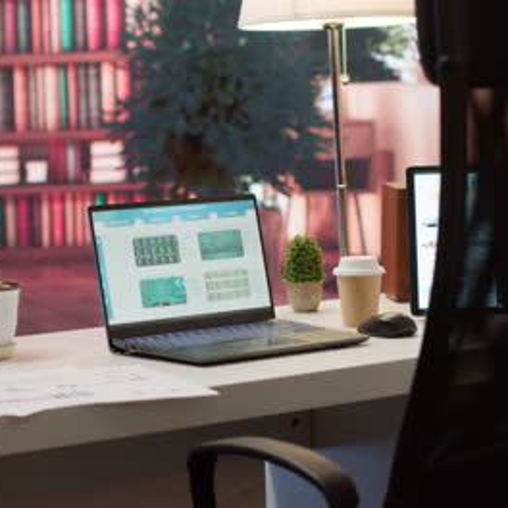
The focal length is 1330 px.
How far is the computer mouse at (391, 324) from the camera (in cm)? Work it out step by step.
Edges: (357, 328), (417, 328)
Actual size ≈ 9.6 cm
Apparent size = 417 - 357 = 60 px
Depth = focal length * actual size / apparent size = 1330 * 9.6 / 60 = 212.8 cm
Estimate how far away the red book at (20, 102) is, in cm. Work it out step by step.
Edges: (20, 66), (21, 132)
Actual size ≈ 31.7 cm
Apparent size = sqrt((21 - 20)^2 + (132 - 66)^2) = 66 px
Depth = focal length * actual size / apparent size = 1330 * 31.7 / 66 = 638.8 cm
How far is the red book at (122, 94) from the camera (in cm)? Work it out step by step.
Edges: (123, 62), (122, 119)
Actual size ≈ 27.5 cm
Apparent size = sqrt((123 - 122)^2 + (119 - 62)^2) = 57 px
Depth = focal length * actual size / apparent size = 1330 * 27.5 / 57 = 641.7 cm
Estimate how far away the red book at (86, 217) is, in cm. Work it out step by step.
Edges: (91, 193), (86, 244)
Actual size ≈ 25.1 cm
Apparent size = sqrt((91 - 86)^2 + (244 - 193)^2) = 51 px
Depth = focal length * actual size / apparent size = 1330 * 25.1 / 51 = 654.6 cm
